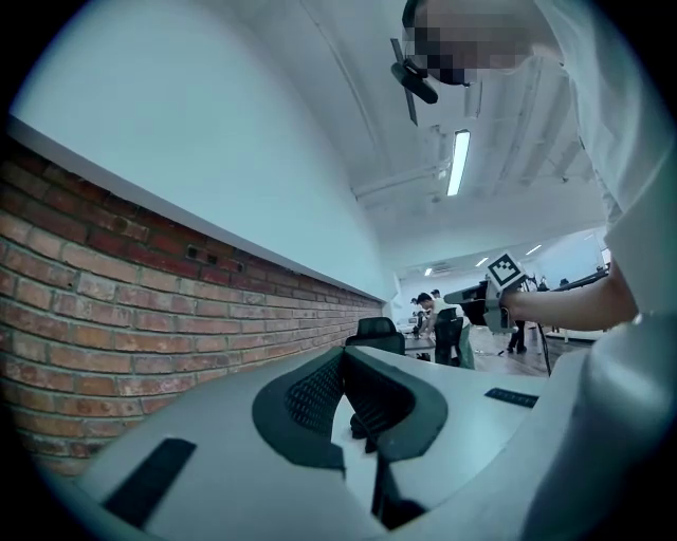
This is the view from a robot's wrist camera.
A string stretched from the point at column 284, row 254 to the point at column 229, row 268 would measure 22.4 centimeters.
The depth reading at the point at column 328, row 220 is 112.9 centimeters.
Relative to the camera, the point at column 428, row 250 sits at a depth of 312.9 centimeters.
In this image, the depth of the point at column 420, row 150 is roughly 180.0 centimeters.
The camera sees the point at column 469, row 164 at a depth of 203.5 centimeters.
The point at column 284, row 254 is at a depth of 64.4 centimeters.
